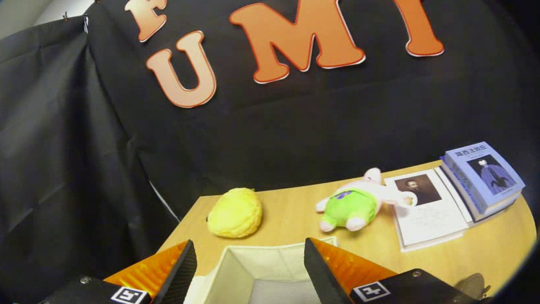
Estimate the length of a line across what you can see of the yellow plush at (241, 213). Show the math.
Real span: about 15.2 cm
Edge pixels: (208, 213), (263, 213)
Span in pixels = 263 - 208 = 55 px
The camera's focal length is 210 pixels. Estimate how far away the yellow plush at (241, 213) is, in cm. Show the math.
Depth = focal length * real span / span in pixels = 210 * 15.2 / 55 = 58.0 cm
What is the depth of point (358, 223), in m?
0.366
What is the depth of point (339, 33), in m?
0.508
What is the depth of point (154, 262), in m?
0.103
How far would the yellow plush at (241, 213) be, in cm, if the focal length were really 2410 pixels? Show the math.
Depth = focal length * real span / span in pixels = 2410 * 15.2 / 55 = 666.0 cm
